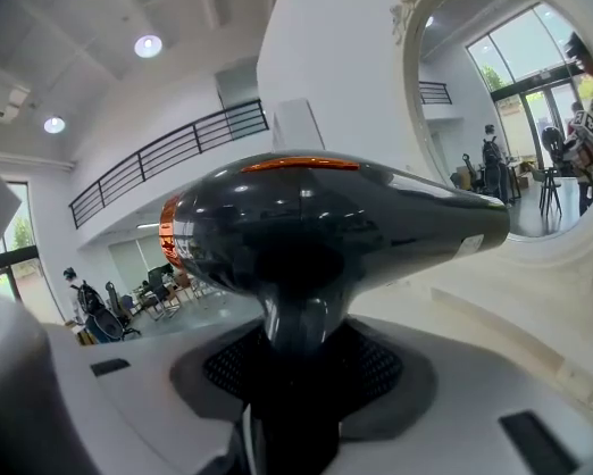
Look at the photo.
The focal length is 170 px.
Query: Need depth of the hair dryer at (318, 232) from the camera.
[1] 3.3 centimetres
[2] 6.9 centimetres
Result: 2
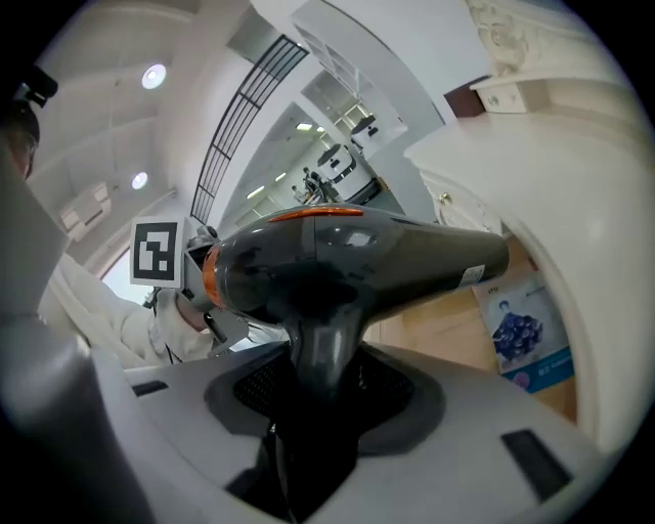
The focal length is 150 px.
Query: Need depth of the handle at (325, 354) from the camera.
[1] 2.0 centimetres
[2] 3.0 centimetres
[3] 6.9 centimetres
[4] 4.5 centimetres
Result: 3
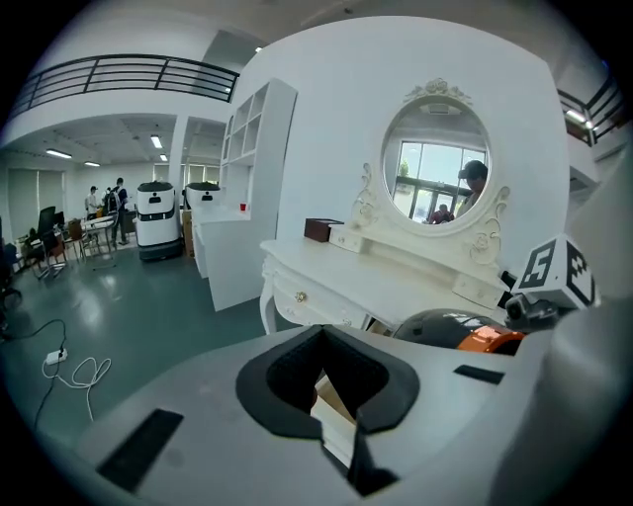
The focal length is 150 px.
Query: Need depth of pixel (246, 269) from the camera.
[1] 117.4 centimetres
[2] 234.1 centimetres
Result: 1
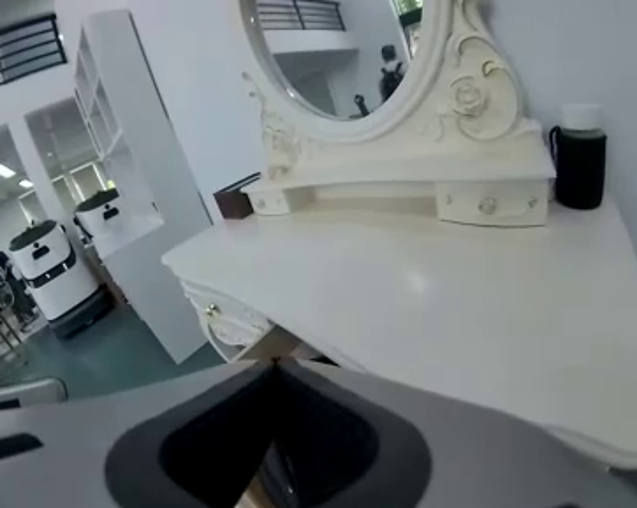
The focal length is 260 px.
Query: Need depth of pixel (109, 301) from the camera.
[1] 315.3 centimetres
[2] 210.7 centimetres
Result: 2
